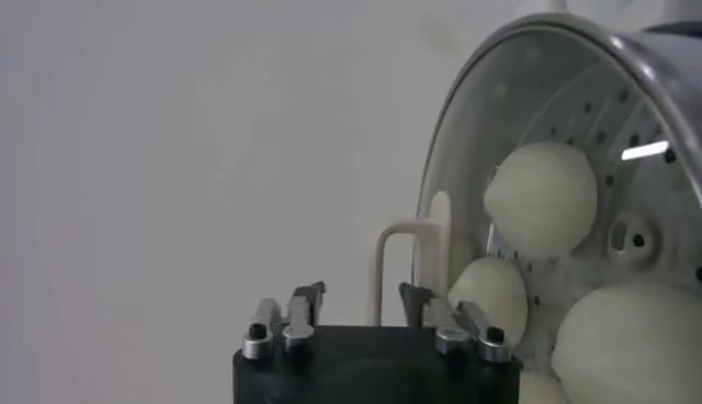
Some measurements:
Which one is more distant from the lens: the spot at [516, 325] or the spot at [363, 213]? -> spot at [363, 213]
Could you estimate how far the spot at [60, 322] is from the camera (inches)? Leave out the unit. -> 21.2
distance camera the spot at [66, 256]
Report lengths in inches. Leave out the unit. -> 21.2
Give me the range from the camera to the spot at [67, 292]. Report lengths in inches. Leave out the unit. -> 21.2
From where this photo was taken, how far away is the spot at [357, 316] (inches)? Leave out the unit. -> 21.5
Could you estimate how far the spot at [347, 155] is from the camera (inches)? Leave out the unit. -> 21.4
